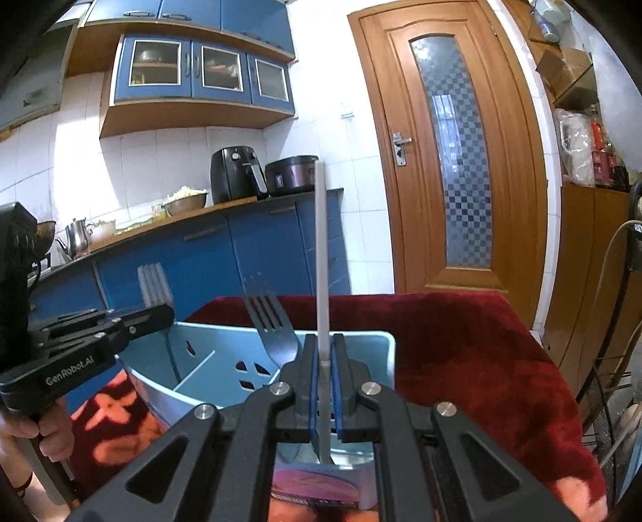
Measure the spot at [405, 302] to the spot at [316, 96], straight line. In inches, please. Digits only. 55.0
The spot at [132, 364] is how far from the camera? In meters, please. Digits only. 0.143
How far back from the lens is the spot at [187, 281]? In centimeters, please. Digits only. 66.6
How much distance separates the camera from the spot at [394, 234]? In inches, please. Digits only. 50.3
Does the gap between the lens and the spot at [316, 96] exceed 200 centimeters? no
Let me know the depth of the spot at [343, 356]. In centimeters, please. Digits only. 10.1
